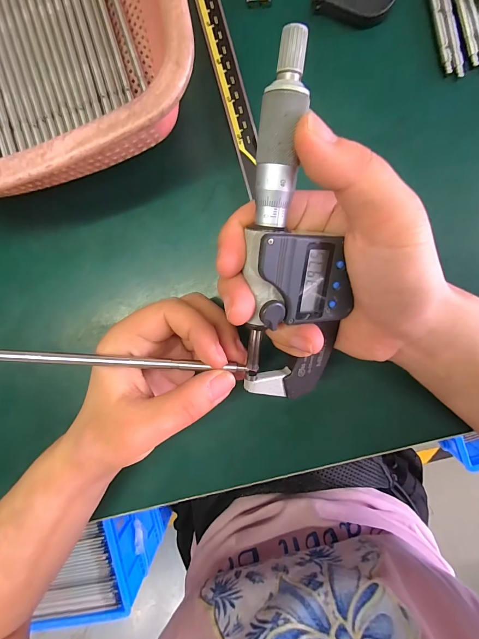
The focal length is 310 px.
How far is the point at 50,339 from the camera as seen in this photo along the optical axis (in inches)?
9.30

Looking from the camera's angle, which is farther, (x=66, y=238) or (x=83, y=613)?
(x=83, y=613)

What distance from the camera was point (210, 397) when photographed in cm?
15.8

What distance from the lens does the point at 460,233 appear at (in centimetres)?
22.3

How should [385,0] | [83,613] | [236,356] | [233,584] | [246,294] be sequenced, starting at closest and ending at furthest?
[246,294] < [236,356] < [385,0] < [233,584] < [83,613]

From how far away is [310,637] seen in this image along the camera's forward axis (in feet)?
0.578

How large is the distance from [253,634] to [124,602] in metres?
0.718

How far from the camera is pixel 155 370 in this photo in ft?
0.635

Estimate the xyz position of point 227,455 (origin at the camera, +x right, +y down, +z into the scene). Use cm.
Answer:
(-0.9, 10.0, 22.9)

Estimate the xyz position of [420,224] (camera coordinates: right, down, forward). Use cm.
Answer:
(7.0, -3.6, 12.0)

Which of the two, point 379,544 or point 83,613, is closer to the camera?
point 379,544

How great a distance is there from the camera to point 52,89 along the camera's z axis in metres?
0.212

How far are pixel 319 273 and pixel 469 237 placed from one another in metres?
0.151

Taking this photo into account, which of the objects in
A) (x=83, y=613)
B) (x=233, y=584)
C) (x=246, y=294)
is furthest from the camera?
(x=83, y=613)

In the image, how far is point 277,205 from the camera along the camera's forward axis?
0.131 m

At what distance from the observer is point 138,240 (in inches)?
9.18

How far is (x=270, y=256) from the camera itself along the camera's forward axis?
129 mm

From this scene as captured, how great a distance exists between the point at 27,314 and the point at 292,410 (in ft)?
0.697

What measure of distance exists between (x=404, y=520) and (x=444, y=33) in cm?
40.3

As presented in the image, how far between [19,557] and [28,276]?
0.184m

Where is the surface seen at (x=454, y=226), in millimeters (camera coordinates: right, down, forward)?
(153, -66, 222)

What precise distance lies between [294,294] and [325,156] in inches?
2.18

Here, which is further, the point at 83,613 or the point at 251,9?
the point at 83,613
